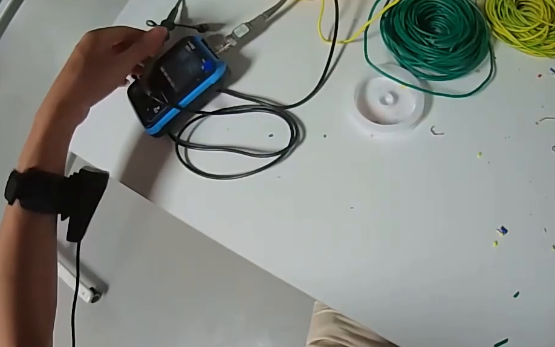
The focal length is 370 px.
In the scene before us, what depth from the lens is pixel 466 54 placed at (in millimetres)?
281

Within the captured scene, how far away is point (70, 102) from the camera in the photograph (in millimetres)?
284

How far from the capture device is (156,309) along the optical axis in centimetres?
113.1

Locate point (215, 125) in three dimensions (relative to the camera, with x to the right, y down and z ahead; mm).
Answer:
(-60, -47, 356)

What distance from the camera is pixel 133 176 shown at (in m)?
0.372

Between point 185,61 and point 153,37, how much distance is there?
0.150 feet

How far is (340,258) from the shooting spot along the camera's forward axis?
289 millimetres

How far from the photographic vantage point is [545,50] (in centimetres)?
26.3

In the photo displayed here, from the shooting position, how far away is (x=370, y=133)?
310mm

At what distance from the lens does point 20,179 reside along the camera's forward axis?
0.859 ft

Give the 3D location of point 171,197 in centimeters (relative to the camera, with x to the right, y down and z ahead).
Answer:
(-10.1, 2.2, 34.9)

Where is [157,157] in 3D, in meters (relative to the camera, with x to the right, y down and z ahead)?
(-0.121, -0.019, 0.365)

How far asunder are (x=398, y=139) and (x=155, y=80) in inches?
9.52

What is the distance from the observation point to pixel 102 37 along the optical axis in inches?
13.13

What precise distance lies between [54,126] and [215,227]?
0.171 metres
